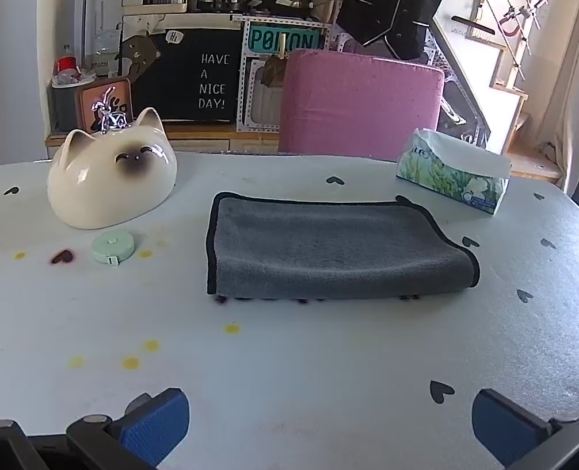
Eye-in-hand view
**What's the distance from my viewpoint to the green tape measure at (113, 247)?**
44.4 centimeters from the camera.

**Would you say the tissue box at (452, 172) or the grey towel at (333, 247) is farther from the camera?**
It's the tissue box.

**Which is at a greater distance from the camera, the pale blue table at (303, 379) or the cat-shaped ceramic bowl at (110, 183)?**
the cat-shaped ceramic bowl

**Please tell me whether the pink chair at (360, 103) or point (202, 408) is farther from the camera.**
The pink chair at (360, 103) is deeper.

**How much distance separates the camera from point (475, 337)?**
It's about 39.7 centimeters away.

